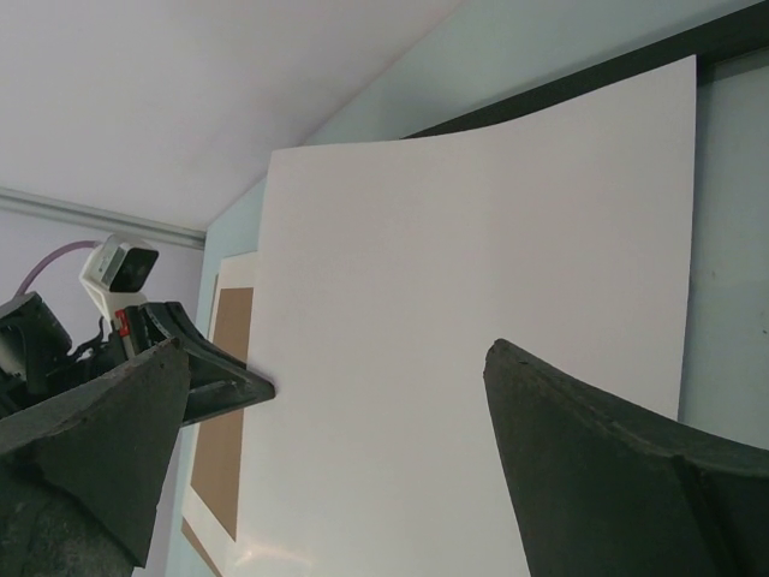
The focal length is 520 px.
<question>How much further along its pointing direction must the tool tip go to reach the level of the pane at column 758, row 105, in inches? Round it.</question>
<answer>4 inches</answer>
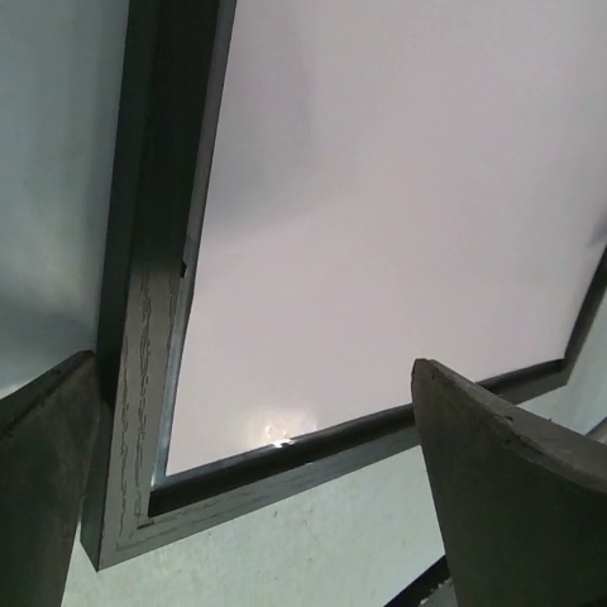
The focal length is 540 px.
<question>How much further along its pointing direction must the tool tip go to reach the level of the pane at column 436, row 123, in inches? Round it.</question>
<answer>4 inches</answer>
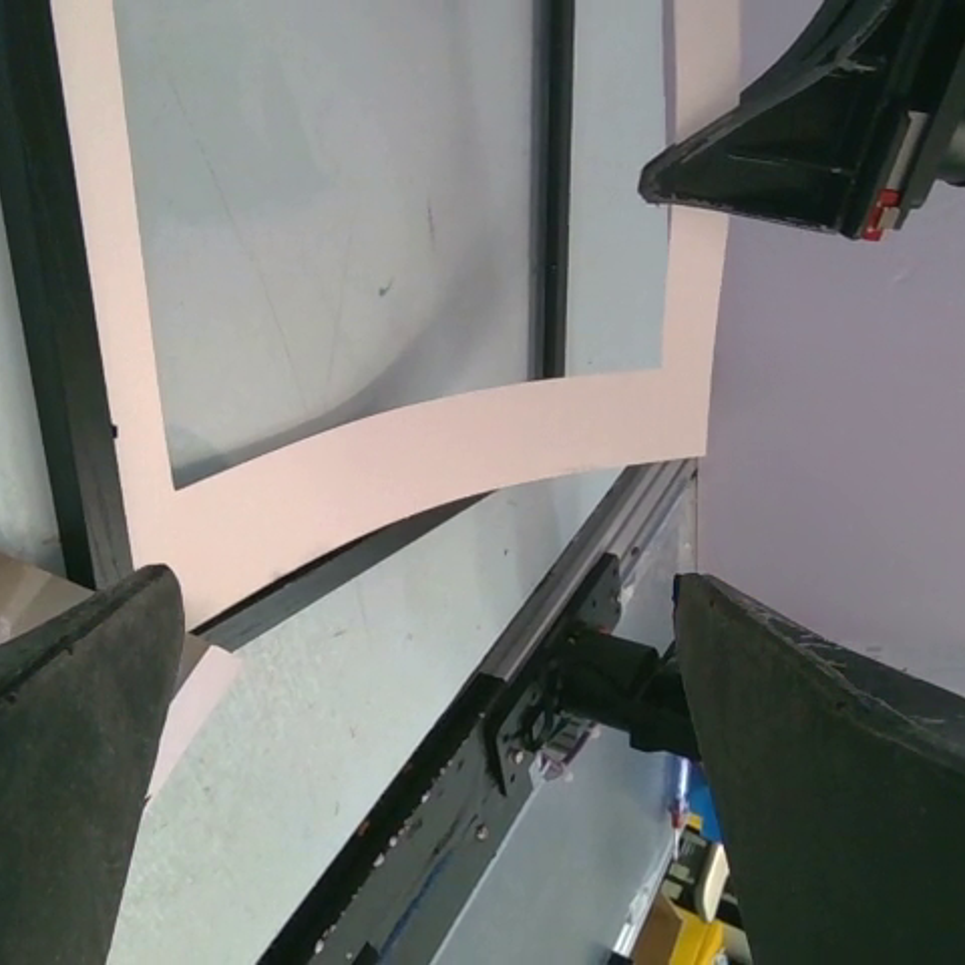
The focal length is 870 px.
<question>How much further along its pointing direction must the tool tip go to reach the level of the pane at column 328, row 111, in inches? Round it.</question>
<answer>10 inches</answer>
